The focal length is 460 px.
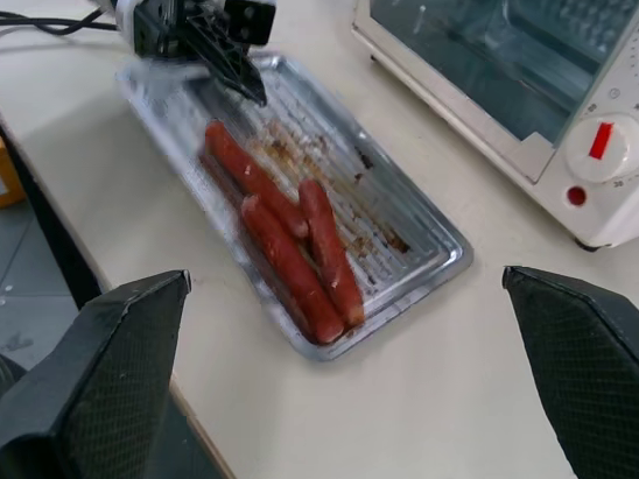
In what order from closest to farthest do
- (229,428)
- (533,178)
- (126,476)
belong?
(126,476), (229,428), (533,178)

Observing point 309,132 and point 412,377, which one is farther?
point 309,132

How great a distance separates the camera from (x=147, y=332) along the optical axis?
8.0 cm

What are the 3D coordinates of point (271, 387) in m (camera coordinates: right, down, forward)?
(-0.025, 0.077, 0.239)

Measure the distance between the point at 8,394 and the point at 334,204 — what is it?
0.267 m

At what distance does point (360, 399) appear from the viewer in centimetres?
23.8

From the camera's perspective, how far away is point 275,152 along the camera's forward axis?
0.345m

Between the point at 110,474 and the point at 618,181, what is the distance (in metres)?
0.309

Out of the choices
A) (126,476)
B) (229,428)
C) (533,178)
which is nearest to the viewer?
(126,476)

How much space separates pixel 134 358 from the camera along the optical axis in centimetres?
7.3

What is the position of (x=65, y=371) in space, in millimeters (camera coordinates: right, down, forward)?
(-34, 18, 62)

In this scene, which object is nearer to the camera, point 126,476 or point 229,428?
point 126,476

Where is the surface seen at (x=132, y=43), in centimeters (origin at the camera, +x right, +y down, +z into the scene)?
(-13.1, -13.7, 32.7)

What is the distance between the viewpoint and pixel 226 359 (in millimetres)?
248

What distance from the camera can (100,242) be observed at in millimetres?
278

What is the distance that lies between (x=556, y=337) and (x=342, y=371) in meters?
0.179

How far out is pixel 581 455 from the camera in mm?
73

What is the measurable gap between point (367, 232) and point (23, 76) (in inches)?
12.52

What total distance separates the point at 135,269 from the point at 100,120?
158 millimetres

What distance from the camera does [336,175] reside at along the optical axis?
0.338 m

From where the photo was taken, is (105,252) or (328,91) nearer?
(105,252)

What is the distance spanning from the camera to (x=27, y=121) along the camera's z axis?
0.348m

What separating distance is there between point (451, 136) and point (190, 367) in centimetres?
30.1
